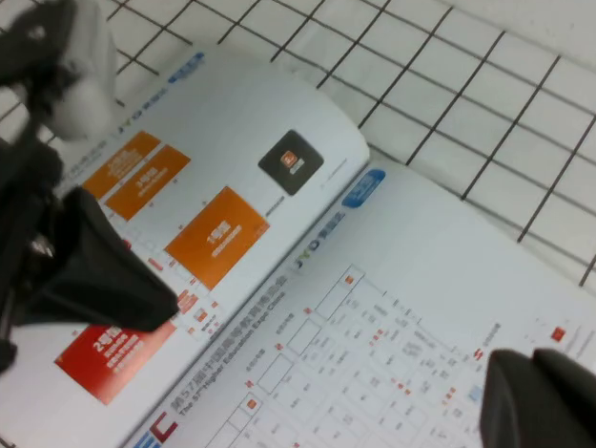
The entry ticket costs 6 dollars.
Question: Which sits in front relative to the camera, the point at (153, 224) or the point at (506, 324)?
Answer: The point at (506, 324).

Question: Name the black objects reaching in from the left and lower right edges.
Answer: Gripper fingers

Question: What depth would a depth sensor at the camera report for the point at (236, 392)?
Answer: 36.2 cm.

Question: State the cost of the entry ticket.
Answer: 6 dollars

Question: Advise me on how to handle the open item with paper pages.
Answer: Grip it gently to avoid creasing pages.

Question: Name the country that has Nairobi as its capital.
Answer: Nairobi is the capital of Kenya.

Question: Could you work out the distance between the book at pixel (376, 282) and the point at (506, 324)?
Answer: 8.6 cm.

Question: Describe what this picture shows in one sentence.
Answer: An open printed booklet with colored blocks and a floor-plan-like diagram lies on a white surface with a dark grid, with black gripper parts at the edges.

Question: Camera distance of the book at pixel (376, 282)?
Answer: 38.8 cm.

